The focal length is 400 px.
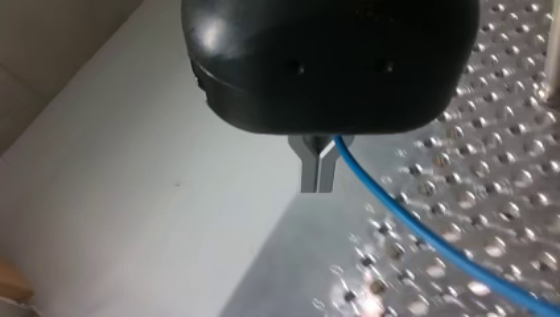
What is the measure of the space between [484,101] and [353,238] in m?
0.112

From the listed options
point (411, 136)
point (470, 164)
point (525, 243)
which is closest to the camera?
point (525, 243)

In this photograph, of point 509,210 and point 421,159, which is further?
point 421,159

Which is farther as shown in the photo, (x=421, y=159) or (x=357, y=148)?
(x=357, y=148)

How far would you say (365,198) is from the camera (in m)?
0.229

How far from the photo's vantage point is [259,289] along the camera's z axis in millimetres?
222

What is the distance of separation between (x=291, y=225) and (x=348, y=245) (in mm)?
38

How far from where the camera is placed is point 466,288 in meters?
0.182

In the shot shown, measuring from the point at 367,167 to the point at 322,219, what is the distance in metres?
0.042

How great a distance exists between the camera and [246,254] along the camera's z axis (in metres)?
0.239

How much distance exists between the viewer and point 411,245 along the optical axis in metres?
0.204

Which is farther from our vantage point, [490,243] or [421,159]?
[421,159]

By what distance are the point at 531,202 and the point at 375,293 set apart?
0.086 m

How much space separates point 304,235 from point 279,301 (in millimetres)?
39

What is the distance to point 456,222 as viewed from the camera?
0.661 ft

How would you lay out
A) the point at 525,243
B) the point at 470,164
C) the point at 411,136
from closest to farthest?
the point at 525,243
the point at 470,164
the point at 411,136

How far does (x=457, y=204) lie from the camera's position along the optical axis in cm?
20.7

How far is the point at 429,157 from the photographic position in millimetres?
228

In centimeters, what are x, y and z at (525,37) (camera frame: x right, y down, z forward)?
(14.9, -8.3, 25.0)

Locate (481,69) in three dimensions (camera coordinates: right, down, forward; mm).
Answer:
(121, -63, 249)

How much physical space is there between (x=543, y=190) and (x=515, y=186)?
0.012m

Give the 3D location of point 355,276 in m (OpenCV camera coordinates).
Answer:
(0.036, 0.054, 0.205)

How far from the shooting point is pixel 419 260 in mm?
197
